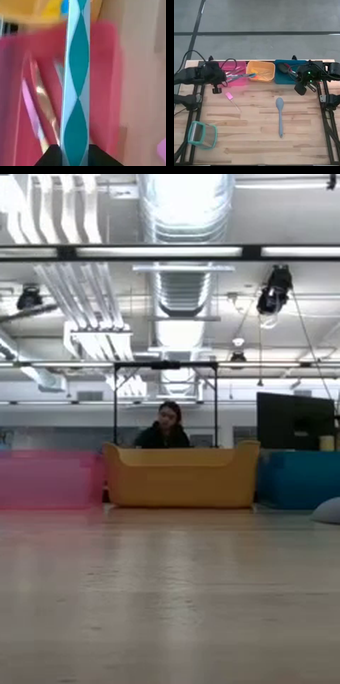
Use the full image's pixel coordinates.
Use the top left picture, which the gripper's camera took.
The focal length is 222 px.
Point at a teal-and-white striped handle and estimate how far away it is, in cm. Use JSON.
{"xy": [75, 94], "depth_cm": 10.0}
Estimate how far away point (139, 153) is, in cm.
28.1
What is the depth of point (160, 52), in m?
0.276
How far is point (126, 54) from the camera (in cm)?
29.7
